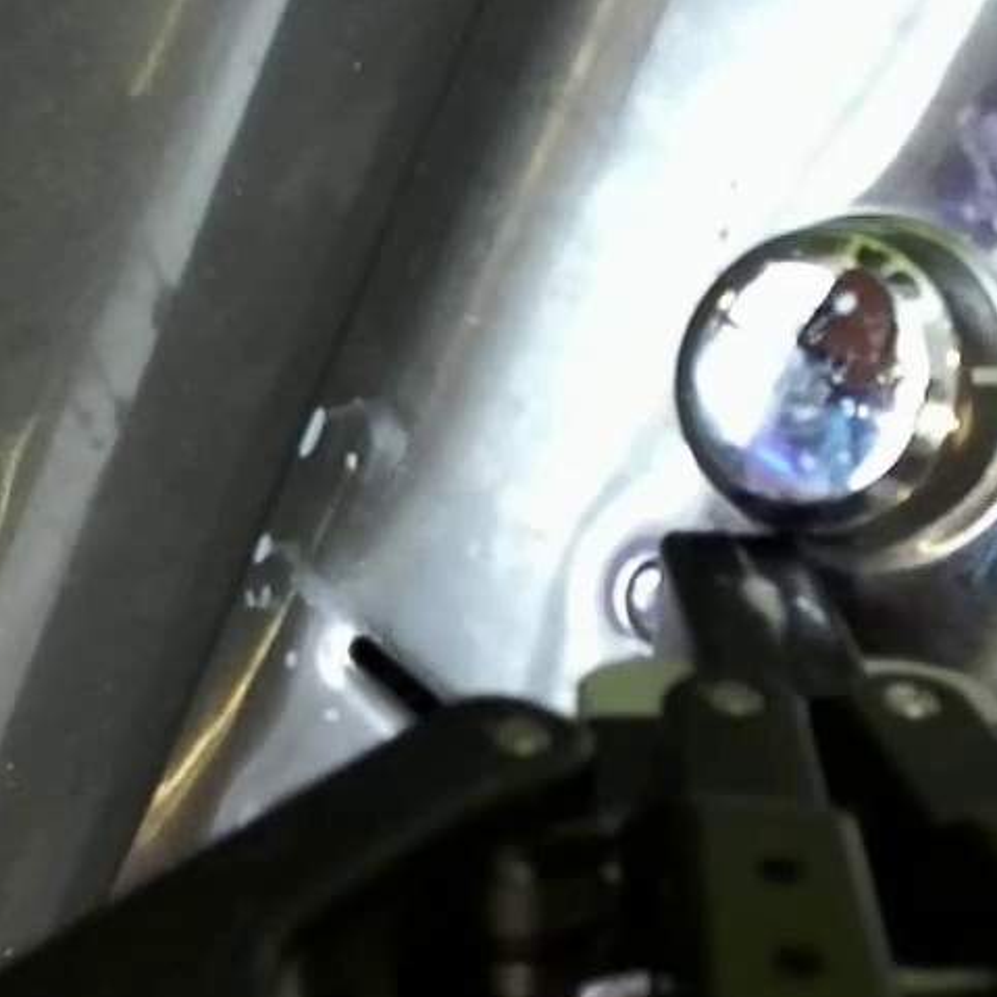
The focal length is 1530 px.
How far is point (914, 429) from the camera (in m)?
0.159
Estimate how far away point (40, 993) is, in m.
0.091
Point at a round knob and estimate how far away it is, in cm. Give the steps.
Pixel: (856, 361)
Edges: (814, 536), (915, 223)
Size in pixels = sqrt((915 - 814)^2 + (536 - 223)^2) = 329 px
True size ≈ 3.6 cm
Distance = focal length * true size / size in pixels = 1530 * 3.6 / 329 = 16.7 cm
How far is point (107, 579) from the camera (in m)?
0.253
